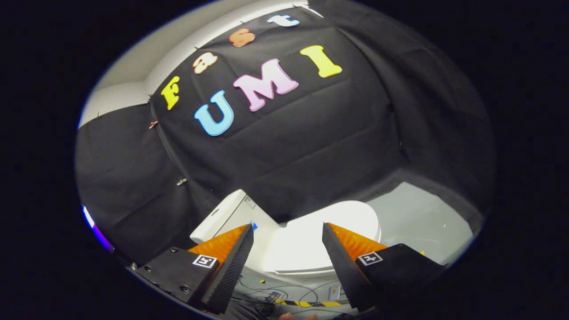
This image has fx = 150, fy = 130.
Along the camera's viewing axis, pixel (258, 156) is 988 millimetres out.
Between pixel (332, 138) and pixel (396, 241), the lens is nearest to pixel (396, 241).
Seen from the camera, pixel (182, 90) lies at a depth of 877 millimetres.
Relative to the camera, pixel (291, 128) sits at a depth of 881 millimetres.
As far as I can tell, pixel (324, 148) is 905 millimetres from the camera.
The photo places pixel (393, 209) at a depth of 736 millimetres.
